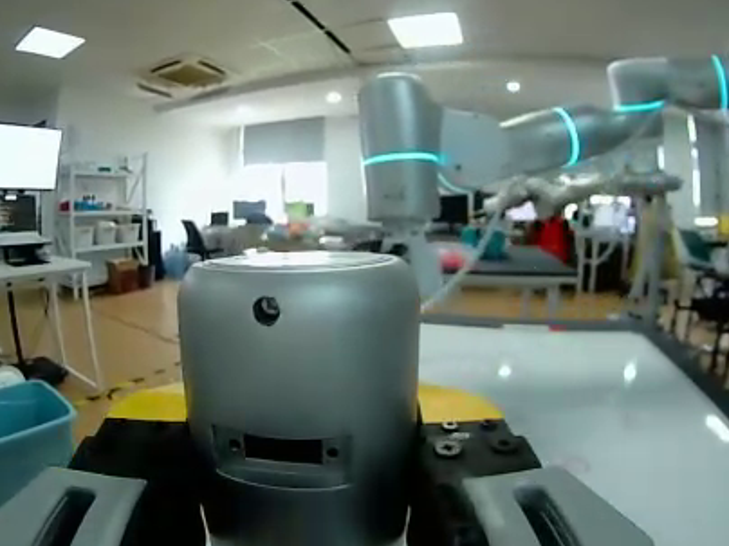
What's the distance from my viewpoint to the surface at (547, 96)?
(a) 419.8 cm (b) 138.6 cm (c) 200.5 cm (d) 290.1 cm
a
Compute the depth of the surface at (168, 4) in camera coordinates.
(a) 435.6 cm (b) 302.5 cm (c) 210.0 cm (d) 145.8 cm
c
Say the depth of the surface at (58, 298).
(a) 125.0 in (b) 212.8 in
a
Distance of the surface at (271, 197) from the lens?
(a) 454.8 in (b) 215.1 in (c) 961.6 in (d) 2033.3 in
b
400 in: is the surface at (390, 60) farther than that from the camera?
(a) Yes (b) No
b
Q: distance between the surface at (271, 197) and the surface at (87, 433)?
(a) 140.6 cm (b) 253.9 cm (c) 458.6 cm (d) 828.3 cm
c
